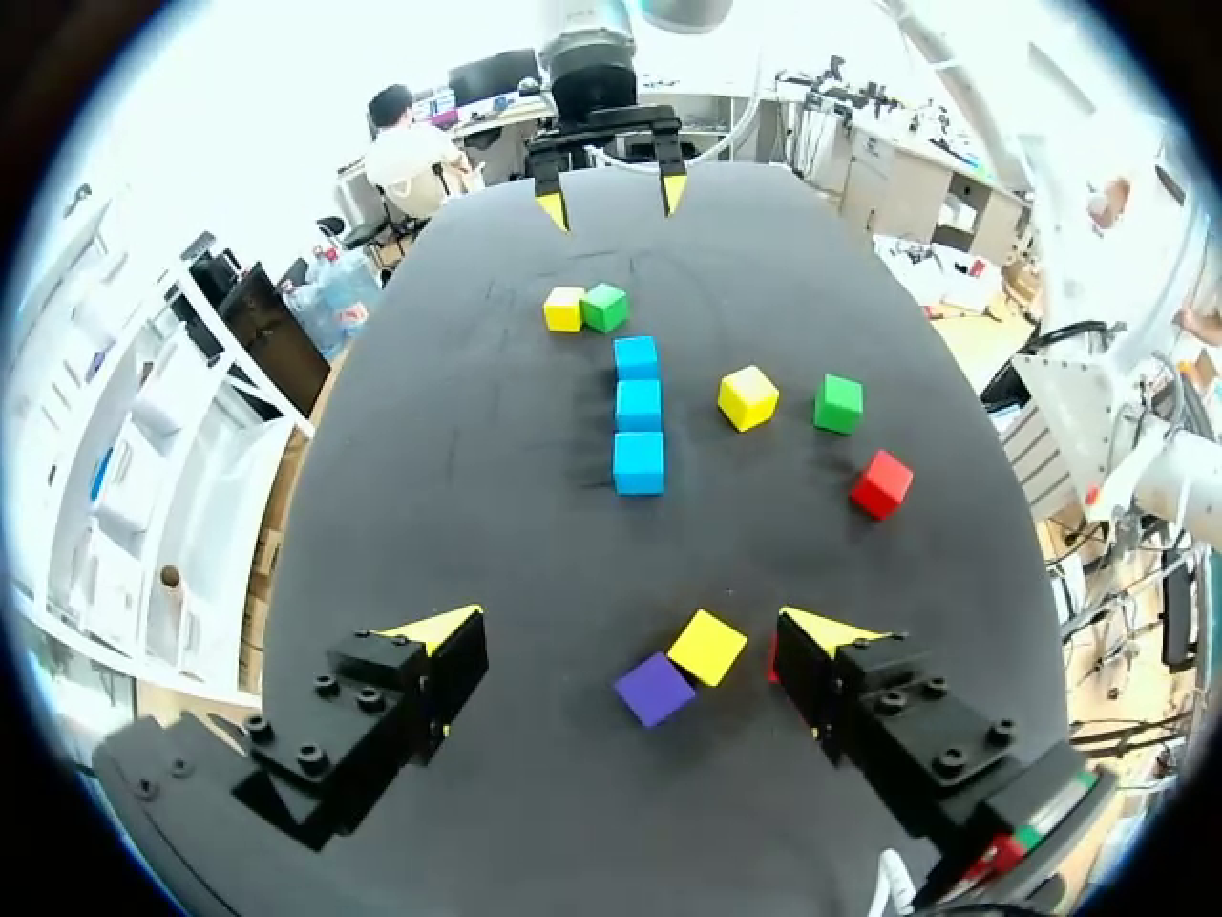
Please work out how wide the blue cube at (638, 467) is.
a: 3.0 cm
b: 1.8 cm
a
